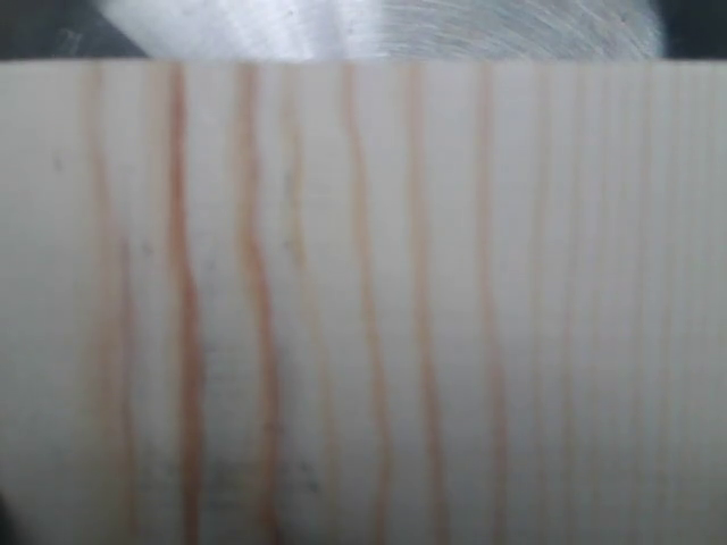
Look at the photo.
Q: Camera distance of the spot at (651, 22)?
A: Approx. 150 millimeters.
Q: In this picture, how far from the camera is the spot at (403, 58)?
A: Approx. 151 millimeters.
Q: Could you estimate how far the spot at (180, 33) is from the camera?
A: Approx. 150 millimeters.
